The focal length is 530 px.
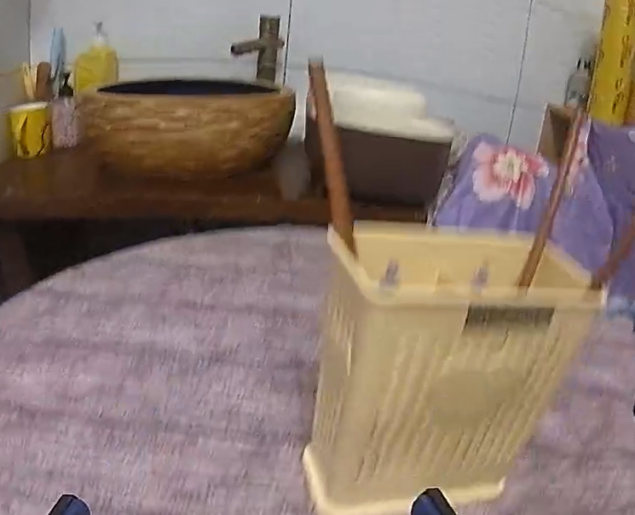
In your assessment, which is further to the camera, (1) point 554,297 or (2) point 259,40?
(2) point 259,40

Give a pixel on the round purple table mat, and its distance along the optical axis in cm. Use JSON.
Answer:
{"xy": [114, 402], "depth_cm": 34.5}

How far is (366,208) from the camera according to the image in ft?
2.717

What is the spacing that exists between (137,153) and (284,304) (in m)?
0.443

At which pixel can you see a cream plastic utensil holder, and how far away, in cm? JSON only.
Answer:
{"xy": [436, 377], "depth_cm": 24.3}

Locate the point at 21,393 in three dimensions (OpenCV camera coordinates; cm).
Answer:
(-22.0, 9.5, 33.5)

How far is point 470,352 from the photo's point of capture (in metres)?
0.240

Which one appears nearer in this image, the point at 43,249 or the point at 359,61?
the point at 43,249

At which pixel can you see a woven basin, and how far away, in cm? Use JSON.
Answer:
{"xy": [190, 127], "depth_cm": 77.1}

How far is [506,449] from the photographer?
294mm

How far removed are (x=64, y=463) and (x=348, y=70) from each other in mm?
1105

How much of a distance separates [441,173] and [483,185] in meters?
0.081

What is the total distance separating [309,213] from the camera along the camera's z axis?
813 mm

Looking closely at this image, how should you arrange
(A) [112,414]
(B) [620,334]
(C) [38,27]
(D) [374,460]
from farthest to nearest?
(C) [38,27] > (B) [620,334] > (A) [112,414] > (D) [374,460]

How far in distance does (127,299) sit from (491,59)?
44.44 inches

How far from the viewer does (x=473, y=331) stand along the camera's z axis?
23.4 cm

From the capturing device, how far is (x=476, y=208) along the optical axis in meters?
0.849

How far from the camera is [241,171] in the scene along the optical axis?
0.880m

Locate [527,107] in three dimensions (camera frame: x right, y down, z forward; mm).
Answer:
(564, -420, 1294)

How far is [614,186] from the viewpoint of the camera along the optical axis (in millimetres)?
1024
